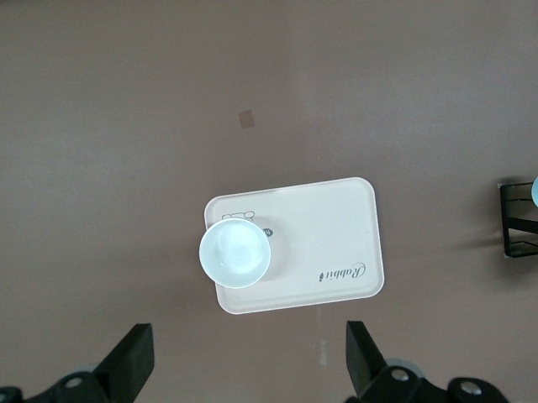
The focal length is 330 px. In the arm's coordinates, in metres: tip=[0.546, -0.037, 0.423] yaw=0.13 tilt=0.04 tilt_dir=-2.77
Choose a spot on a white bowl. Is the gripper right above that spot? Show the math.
White bowl: pixel (234, 245)
Spot straight below the gripper: (276, 216)
Gap right in the picture: about -0.076 m
Gap up in the picture: about -0.049 m
Picture right, in the arm's axes = (cos(yaw), sin(yaw)) = (cos(0.13), sin(0.13)) = (0.992, 0.130)
Picture up, in the arm's axes = (-sin(yaw), cos(yaw)) = (-0.130, 0.992)
Move = gap right * picture right + gap up * picture up = -0.076 * (0.992, 0.130) + (-0.049) * (-0.130, 0.992) = (-0.069, -0.058) m
Goal = tip + move = (0.546, -0.037) + (-0.069, -0.058) = (0.477, -0.095) m
Distance to move = sqrt((-0.069)^2 + (-0.058)^2) = 0.090 m
Lined up (within 0.02 m)? 0.090 >= 0.02, so no
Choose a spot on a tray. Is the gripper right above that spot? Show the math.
Tray: pixel (320, 227)
Spot straight below the gripper: (276, 216)
Gap right in the picture: about 0.079 m
Gap up in the picture: about -0.020 m
Picture right, in the arm's axes = (cos(yaw), sin(yaw)) = (cos(0.13), sin(0.13)) = (0.992, 0.130)
Picture up, in the arm's axes = (-sin(yaw), cos(yaw)) = (-0.130, 0.992)
Move = gap right * picture right + gap up * picture up = 0.079 * (0.992, 0.130) + (-0.020) * (-0.130, 0.992) = (0.081, -0.010) m
Goal = tip + move = (0.546, -0.037) + (0.081, -0.010) = (0.627, -0.047) m
Distance to move = sqrt(0.081^2 + (-0.010)^2) = 0.082 m
Lined up (within 0.02 m)? 0.082 >= 0.02, so no
